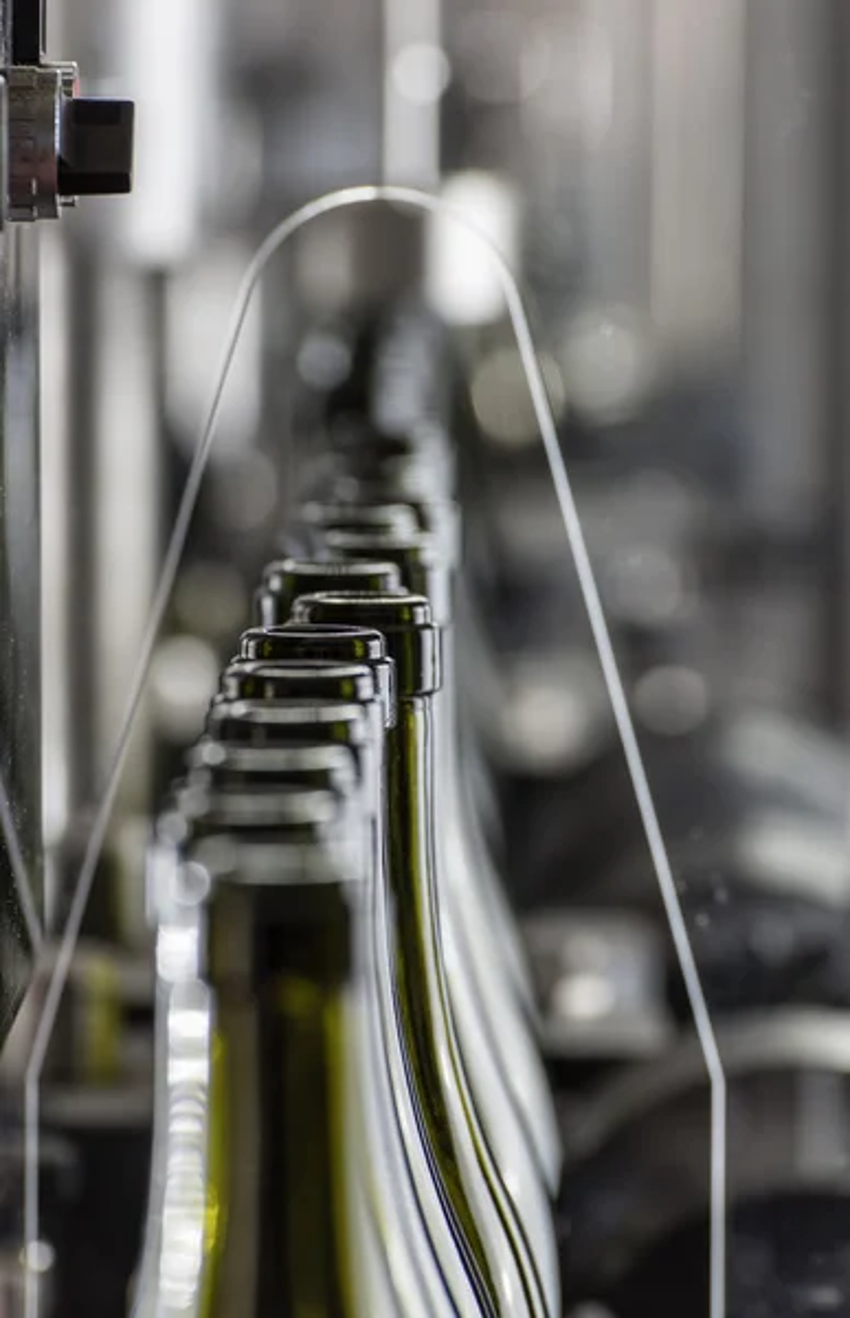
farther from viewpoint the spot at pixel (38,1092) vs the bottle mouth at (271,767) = spot at pixel (38,1092)
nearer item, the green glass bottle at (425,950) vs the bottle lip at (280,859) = bottle lip
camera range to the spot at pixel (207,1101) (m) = 0.477
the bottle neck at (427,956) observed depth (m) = 0.621
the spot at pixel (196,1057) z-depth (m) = 0.478
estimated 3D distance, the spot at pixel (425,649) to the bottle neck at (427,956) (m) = 0.069
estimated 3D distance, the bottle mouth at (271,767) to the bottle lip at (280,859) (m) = 0.020
